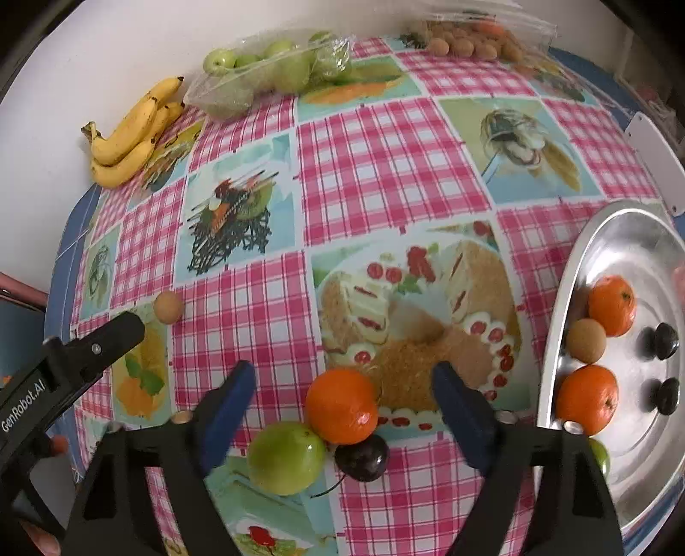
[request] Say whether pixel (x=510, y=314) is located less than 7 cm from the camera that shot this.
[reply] nope
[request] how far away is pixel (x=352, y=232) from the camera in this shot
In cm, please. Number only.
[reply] 16.1
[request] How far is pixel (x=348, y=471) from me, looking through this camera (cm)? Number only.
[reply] 11.2
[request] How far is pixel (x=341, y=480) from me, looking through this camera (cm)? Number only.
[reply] 12.5
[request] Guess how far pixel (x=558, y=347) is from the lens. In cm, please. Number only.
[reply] 8.7
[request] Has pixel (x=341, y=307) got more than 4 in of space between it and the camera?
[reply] yep
